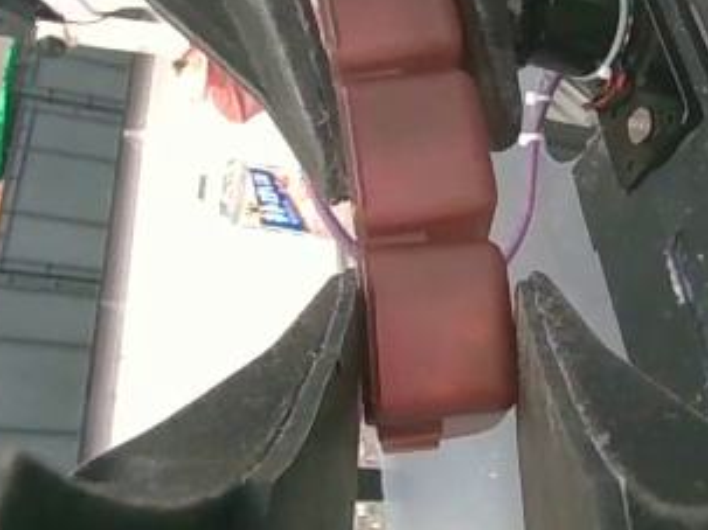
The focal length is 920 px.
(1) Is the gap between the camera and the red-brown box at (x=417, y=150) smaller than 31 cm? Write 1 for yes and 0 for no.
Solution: 1
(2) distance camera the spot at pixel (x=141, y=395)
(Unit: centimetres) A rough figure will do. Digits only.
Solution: 239
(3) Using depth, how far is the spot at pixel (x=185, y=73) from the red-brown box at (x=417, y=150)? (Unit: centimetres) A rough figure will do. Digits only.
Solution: 139
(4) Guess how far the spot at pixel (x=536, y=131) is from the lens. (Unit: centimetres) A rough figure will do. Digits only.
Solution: 61
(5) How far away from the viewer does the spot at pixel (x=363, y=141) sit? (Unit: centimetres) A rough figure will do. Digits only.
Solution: 14
